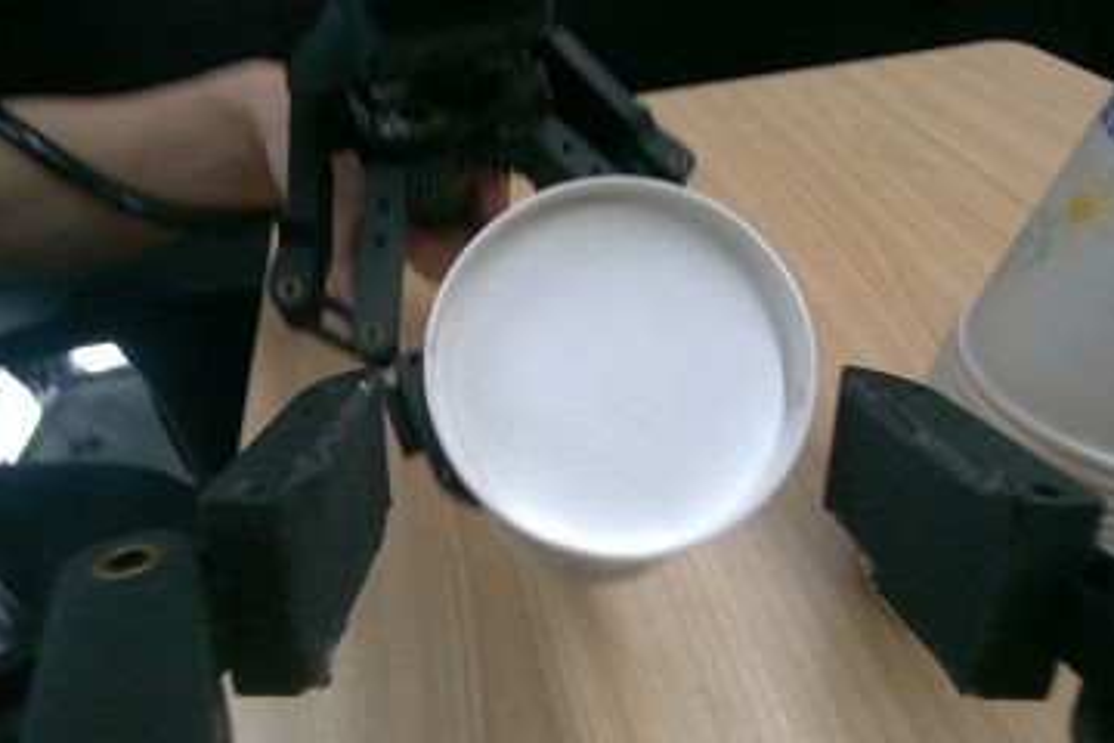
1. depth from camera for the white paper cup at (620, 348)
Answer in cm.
10.3
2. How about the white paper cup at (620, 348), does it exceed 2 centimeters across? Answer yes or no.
yes
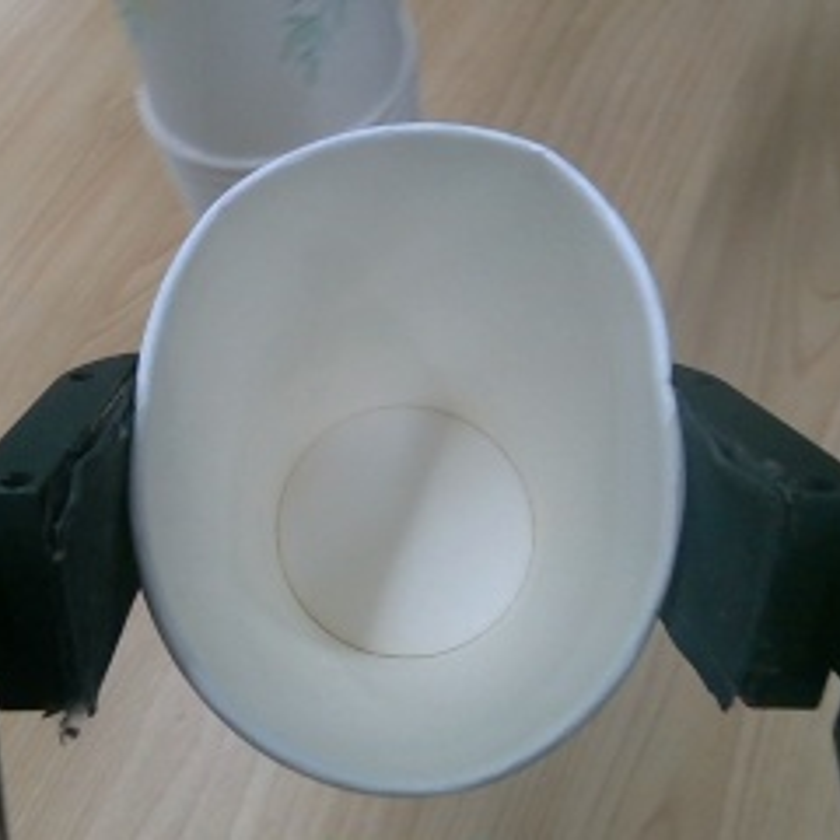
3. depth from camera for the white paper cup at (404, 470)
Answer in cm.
13.7
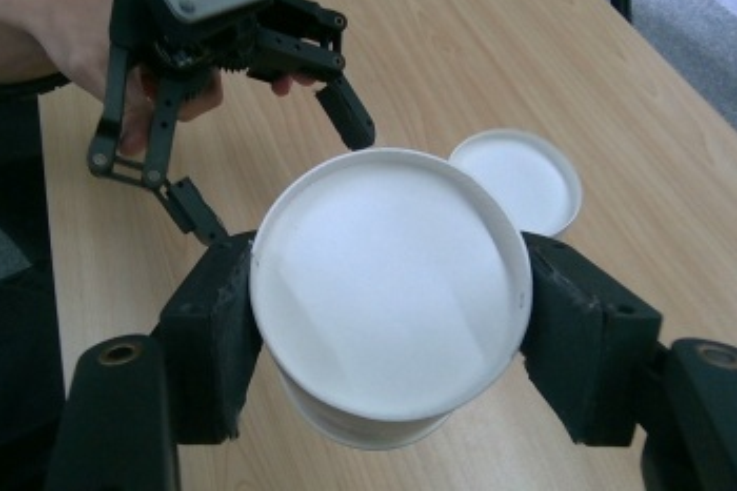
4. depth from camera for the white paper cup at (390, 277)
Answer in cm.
8.5
